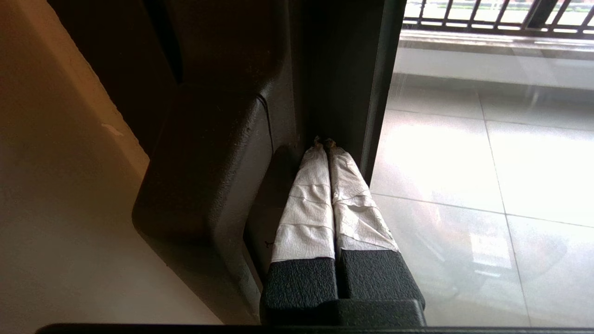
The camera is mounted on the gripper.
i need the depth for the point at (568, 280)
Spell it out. One hundred seven centimetres.
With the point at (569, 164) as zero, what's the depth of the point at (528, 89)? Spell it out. Thirty centimetres.
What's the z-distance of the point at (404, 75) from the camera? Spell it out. One hundred eighty-three centimetres.
